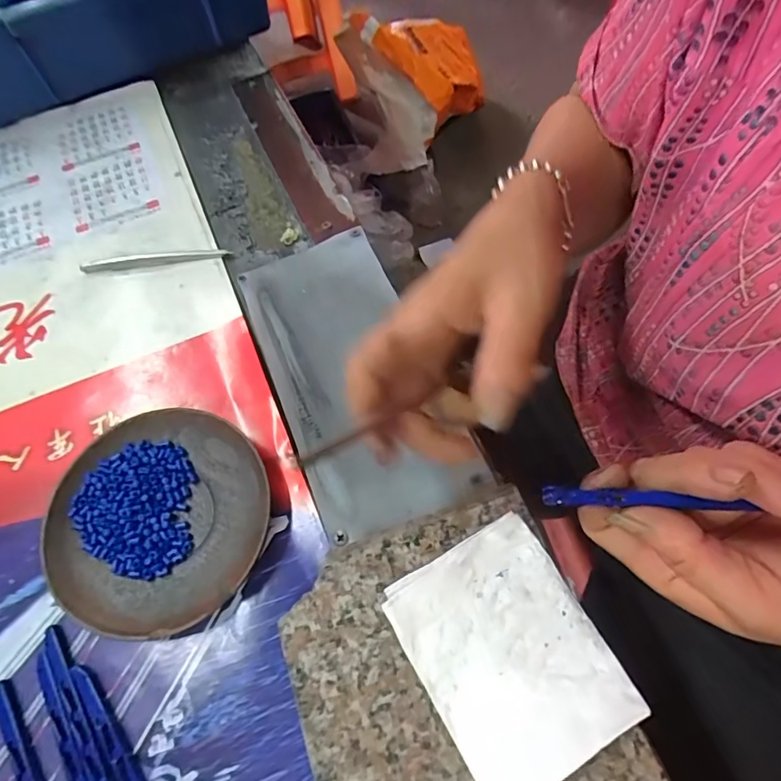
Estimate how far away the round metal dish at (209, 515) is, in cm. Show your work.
Edges: (157, 409), (157, 639)
True size across the view ~ 12.2 cm
Apparent size = 639 - 409 = 230 px
Focal length ~ 500 px
Distance from the camera = focal length * true size / apparent size = 500 * 12.2 / 230 = 26.5 cm
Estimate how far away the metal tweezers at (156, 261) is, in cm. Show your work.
Edges: (79, 269), (229, 250)
True size across the view ~ 10.5 cm
Apparent size = sqrt((229 - 79)**2 + (269 - 250)**2) = 151 px
Distance from the camera = focal length * true size / apparent size = 500 * 10.5 / 151 = 34.8 cm
